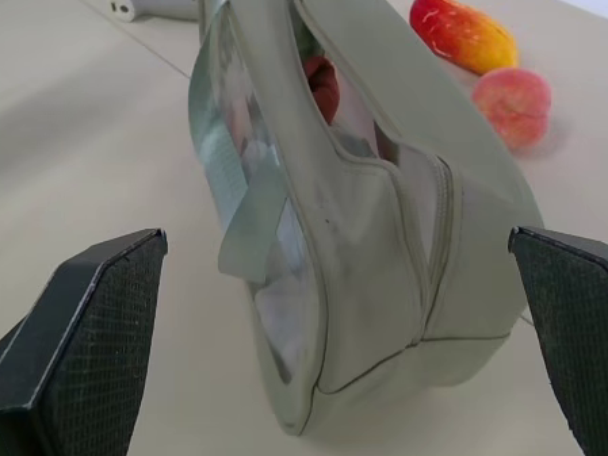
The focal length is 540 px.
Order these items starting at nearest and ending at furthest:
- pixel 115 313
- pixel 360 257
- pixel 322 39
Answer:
pixel 115 313, pixel 360 257, pixel 322 39

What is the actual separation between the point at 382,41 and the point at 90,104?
0.283m

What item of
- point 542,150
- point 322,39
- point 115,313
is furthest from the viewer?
point 542,150

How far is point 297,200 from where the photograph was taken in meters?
0.172

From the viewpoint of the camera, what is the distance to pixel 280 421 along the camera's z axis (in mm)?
249

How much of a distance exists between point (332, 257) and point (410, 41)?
11.0 cm

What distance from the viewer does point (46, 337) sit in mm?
62

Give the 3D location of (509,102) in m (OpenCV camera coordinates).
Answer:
(0.146, -0.089, 0.379)

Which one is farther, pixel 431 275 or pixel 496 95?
pixel 496 95

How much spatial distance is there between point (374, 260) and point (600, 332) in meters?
0.103

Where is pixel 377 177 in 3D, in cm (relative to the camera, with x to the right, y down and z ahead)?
(2.4, -1.7, 17.6)

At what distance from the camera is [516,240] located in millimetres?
103

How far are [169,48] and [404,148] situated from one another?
36.4cm

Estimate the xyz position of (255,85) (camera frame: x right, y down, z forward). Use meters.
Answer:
(-0.018, -0.053, 0.198)

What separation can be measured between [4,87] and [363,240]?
0.389 meters

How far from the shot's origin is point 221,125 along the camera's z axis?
0.308 meters

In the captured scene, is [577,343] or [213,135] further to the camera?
[213,135]

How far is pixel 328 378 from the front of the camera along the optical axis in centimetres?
19.4

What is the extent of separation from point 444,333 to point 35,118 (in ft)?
1.170

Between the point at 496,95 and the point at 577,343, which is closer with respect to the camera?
the point at 577,343

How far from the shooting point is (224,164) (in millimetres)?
305

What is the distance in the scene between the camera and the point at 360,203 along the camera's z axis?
6.94 inches

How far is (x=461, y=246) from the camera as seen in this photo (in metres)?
0.170
